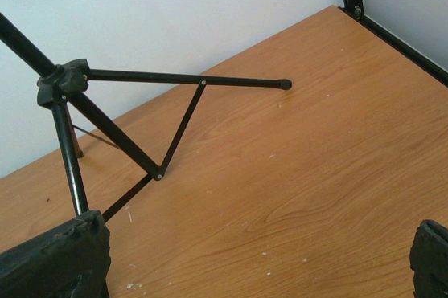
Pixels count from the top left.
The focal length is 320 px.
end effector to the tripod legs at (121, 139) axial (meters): 0.279
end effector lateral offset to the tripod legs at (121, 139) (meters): 0.183 to the left
